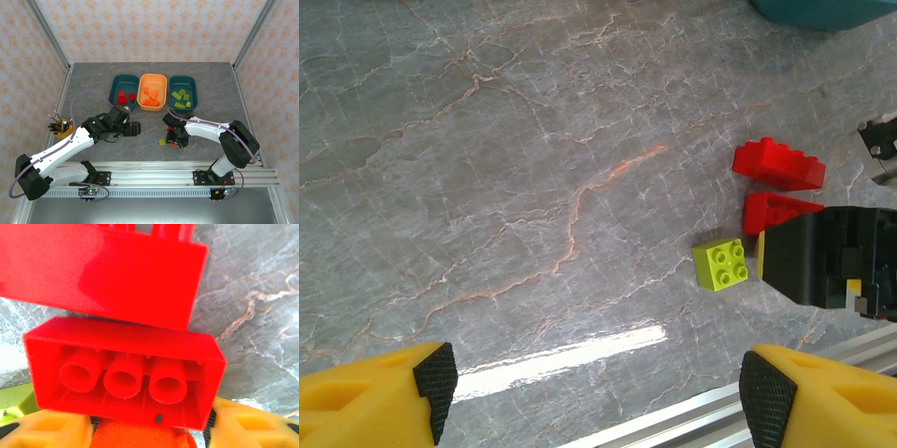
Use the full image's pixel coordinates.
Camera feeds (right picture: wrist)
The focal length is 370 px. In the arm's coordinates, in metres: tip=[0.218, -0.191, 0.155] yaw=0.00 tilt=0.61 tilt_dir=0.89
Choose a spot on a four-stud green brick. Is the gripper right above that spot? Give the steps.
Four-stud green brick: pixel (720, 264)
Spot straight below the gripper: (506, 284)
Error right in the image ~ 0.147 m
Error up in the image ~ 0.006 m
Image right, in the arm's axes = (cos(yaw), sin(yaw)) = (cos(0.00), sin(0.00)) = (1.000, 0.000)
Image up, in the arm's axes = (-sin(yaw), cos(yaw)) = (0.000, 1.000)
Move = error right * image right + error up * image up = 0.147 * (1.000, 0.000) + 0.006 * (0.000, 1.000) = (0.147, 0.006) m
Target = tip + move = (0.218, -0.191) + (0.147, 0.006) = (0.365, -0.185) m
Distance to move = sqrt(0.147**2 + 0.006**2) = 0.147 m
Lined up (within 0.02 m)? 0.147 >= 0.02, so no
